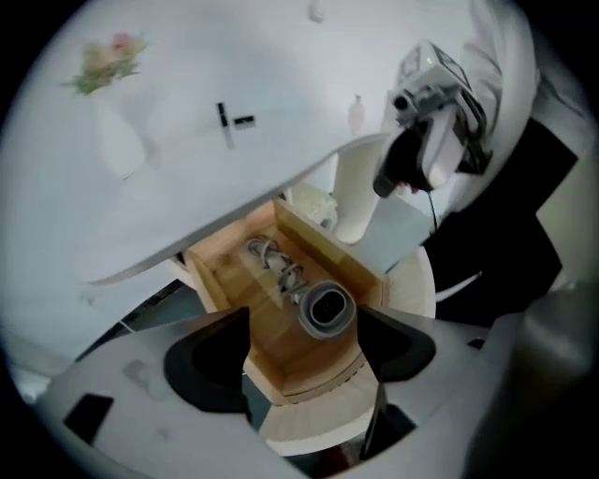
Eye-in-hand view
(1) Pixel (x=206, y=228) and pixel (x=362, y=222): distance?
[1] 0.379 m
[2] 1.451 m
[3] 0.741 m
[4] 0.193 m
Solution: [3]
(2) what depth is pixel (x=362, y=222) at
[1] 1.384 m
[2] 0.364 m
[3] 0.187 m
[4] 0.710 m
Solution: [4]
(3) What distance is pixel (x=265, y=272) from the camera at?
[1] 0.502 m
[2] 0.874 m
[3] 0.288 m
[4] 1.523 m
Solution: [3]
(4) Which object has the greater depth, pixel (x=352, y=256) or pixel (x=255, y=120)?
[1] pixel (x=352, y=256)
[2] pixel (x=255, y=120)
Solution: [2]
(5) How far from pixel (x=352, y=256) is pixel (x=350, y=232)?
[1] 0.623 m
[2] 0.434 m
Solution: [1]
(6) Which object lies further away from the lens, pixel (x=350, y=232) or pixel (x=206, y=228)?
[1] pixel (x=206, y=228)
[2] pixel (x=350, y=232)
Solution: [2]
